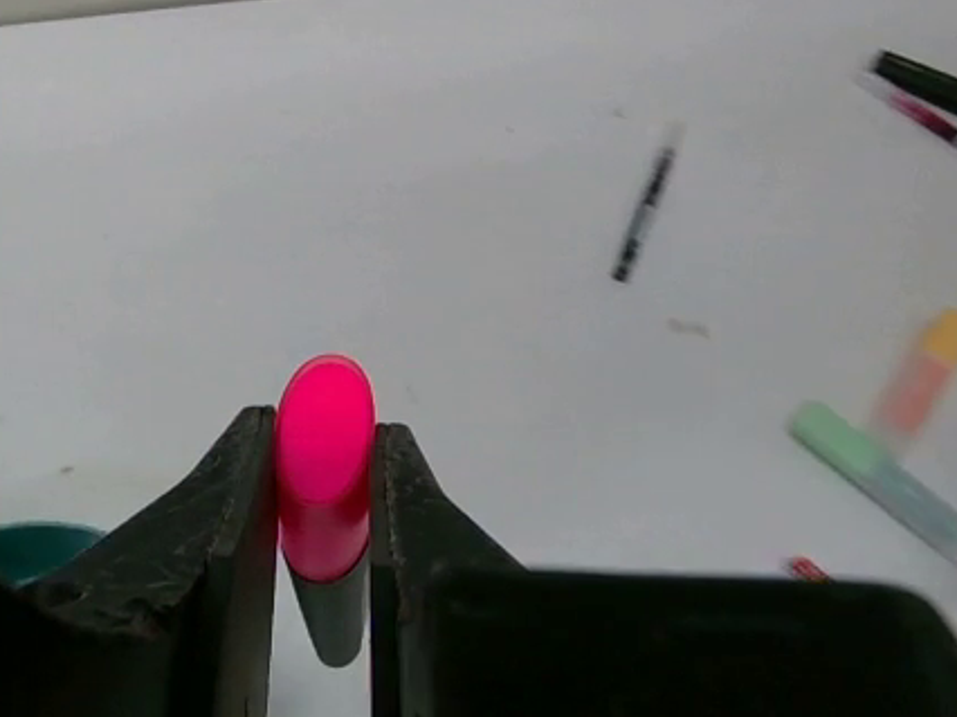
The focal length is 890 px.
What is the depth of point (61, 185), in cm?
52.0
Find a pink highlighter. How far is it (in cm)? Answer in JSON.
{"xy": [329, 410], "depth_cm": 12.9}
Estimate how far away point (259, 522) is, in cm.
9.7
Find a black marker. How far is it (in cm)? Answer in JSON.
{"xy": [648, 203], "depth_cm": 56.0}
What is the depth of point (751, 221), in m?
0.568
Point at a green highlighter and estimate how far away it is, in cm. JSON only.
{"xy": [818, 428], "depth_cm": 48.1}
